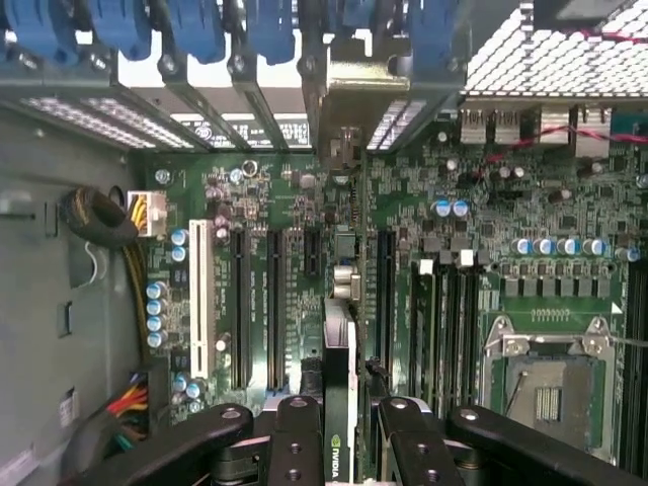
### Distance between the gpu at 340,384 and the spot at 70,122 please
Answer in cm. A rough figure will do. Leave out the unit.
14

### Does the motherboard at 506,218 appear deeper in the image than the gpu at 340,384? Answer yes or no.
Yes

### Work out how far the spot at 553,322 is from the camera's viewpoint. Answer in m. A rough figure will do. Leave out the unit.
0.23

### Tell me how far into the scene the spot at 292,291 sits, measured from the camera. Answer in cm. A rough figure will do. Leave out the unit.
23

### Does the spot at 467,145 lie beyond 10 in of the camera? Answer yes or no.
No

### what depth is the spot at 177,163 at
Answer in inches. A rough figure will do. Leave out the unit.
9

